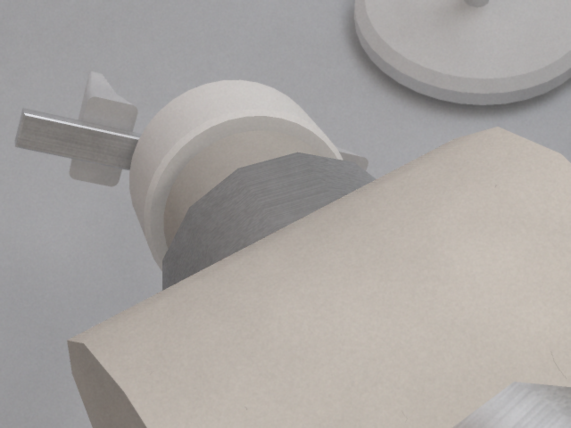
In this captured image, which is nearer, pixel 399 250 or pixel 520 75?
pixel 399 250

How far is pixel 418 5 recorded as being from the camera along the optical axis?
616 millimetres

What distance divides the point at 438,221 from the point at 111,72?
1.348ft

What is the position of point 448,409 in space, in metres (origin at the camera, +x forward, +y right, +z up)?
(0.211, 0.028, -0.034)

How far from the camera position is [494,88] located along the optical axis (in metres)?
0.584

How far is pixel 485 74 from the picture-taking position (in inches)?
23.03

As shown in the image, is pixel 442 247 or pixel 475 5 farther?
pixel 475 5

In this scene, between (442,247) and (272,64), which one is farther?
(272,64)

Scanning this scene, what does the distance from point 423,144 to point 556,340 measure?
0.367 meters

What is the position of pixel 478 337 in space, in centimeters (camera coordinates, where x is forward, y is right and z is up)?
(21.6, 3.4, -2.2)

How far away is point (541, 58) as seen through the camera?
1.938 ft

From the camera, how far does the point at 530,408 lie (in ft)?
0.692

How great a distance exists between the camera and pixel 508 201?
232 mm

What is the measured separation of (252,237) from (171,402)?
0.069 meters

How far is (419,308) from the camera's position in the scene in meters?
0.218

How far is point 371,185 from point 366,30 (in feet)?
1.182

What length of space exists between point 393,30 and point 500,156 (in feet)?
1.212

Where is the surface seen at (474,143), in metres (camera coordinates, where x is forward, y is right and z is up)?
(0.252, 0.039, 0.015)

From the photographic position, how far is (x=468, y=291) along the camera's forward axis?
0.220 m

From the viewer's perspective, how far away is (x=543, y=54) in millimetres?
592
